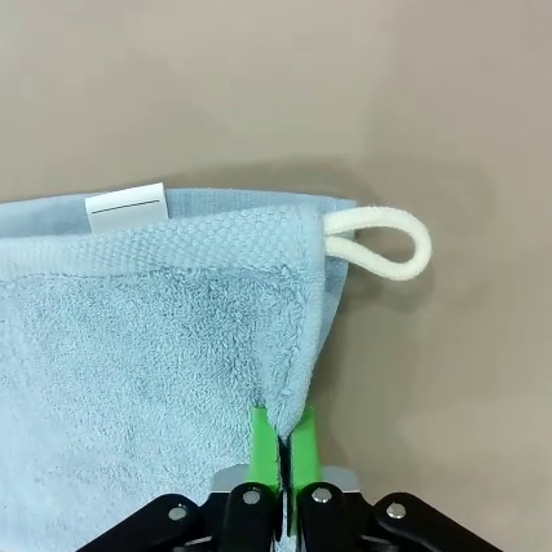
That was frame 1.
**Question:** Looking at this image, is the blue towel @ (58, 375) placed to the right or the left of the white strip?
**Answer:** Left

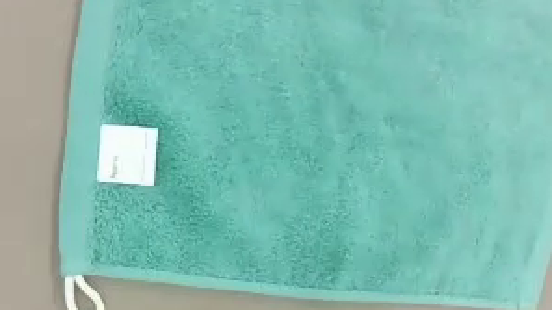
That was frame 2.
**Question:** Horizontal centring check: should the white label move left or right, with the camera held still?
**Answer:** Right

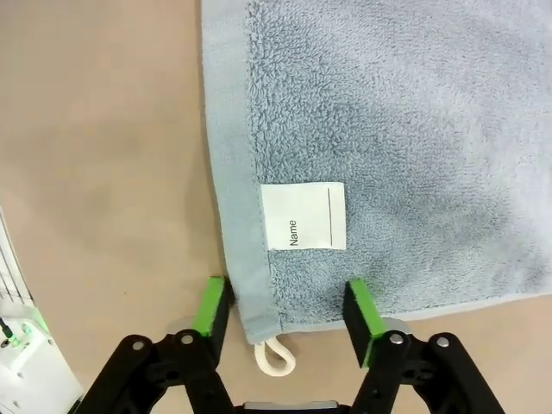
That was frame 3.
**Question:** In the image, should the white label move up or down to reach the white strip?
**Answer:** Down

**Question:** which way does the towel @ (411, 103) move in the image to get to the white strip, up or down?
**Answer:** Down

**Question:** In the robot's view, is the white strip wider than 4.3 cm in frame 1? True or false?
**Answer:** False

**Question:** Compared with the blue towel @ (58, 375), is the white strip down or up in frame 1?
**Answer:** Up

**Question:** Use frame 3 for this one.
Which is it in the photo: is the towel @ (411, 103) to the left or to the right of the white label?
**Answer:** Right

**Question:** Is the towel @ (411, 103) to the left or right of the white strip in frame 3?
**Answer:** Right

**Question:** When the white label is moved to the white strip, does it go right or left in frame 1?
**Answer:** Right

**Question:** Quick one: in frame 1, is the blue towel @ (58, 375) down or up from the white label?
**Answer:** Down

